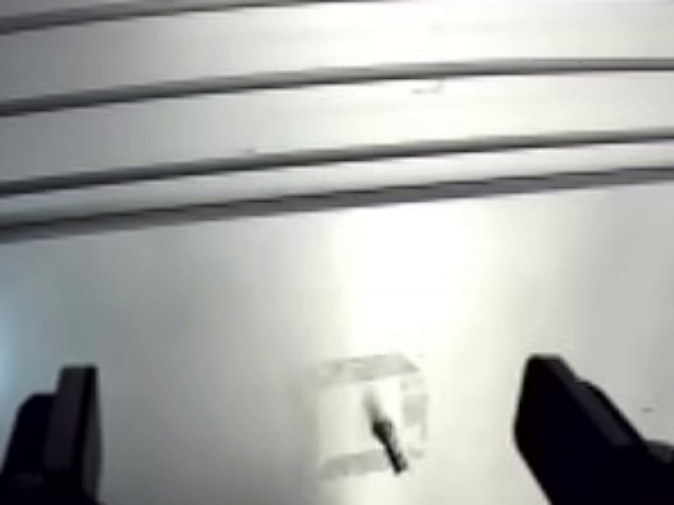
Question: which is deeper the bench at pixel (226, 119) or the surface at (586, 356)
Answer: the surface at (586, 356)

Question: which is deeper the surface at (426, 387) or the surface at (53, 226)
Answer: the surface at (426, 387)

Question: which is deeper the surface at (365, 1) or the surface at (647, 146)
Answer: the surface at (647, 146)

Question: Give me the depth of the surface at (625, 37).
Answer: ~55.2 cm

Question: Need depth of the surface at (604, 137) from the camera.
Answer: ~57.8 cm

